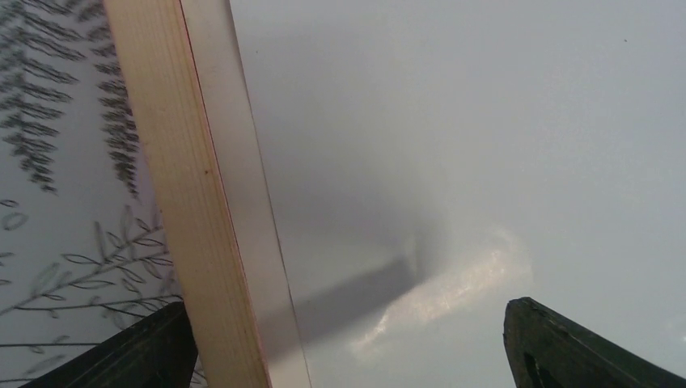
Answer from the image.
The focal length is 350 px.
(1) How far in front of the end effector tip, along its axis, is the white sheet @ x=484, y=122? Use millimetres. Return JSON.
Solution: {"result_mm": 55}
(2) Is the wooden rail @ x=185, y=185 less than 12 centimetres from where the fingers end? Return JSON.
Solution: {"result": true}
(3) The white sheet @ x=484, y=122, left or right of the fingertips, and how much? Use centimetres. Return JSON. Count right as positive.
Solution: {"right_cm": 4.9}
